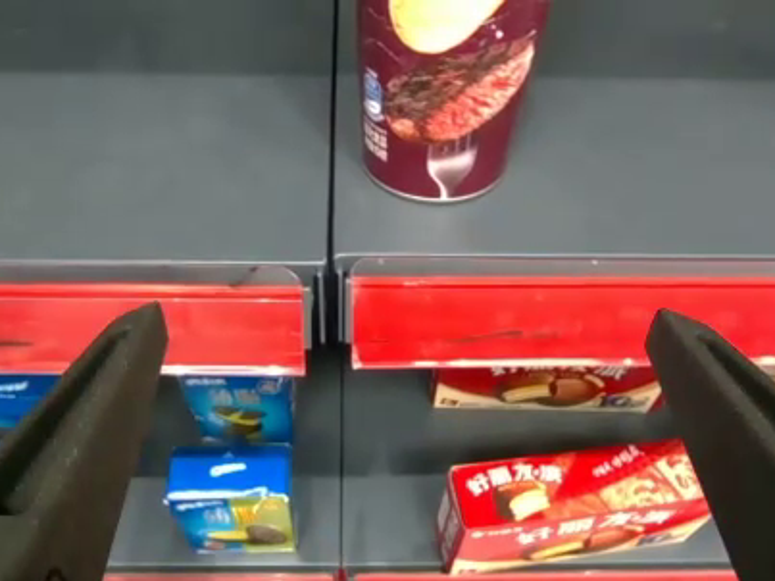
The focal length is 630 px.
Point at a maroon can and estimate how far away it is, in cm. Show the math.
Pixel: (449, 77)
Edge pixels: (362, 101), (520, 101)
Size in the image = 520 - 362 = 158 px
True size ≈ 6.8 cm
Distance from the camera = focal length × true size / size in the image = 630 × 6.8 / 158 = 27.1 cm
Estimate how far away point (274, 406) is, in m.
0.609
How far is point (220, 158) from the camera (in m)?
0.309
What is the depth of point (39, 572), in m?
0.076
